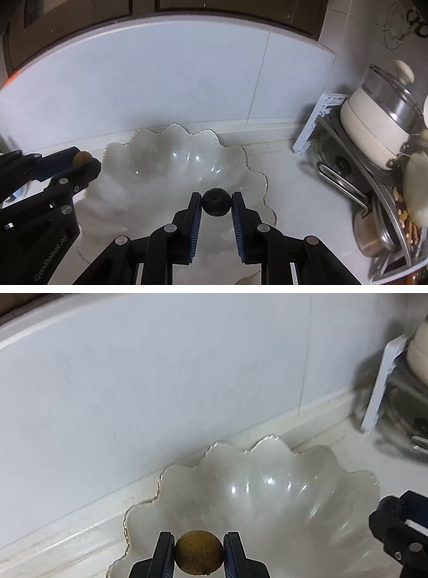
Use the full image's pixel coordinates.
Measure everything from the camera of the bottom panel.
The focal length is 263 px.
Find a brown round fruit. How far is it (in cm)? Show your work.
Position in the image: (200, 552)
Opposite edges: (199, 530), (199, 575)
Span in the image = 575 - 530 = 45 px
True span ~ 2.1 cm
Distance = focal length * true span / span in the image = 263 * 2.1 / 45 = 12.3 cm
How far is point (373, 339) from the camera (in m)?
0.338
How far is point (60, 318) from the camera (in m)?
0.142
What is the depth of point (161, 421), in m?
0.248
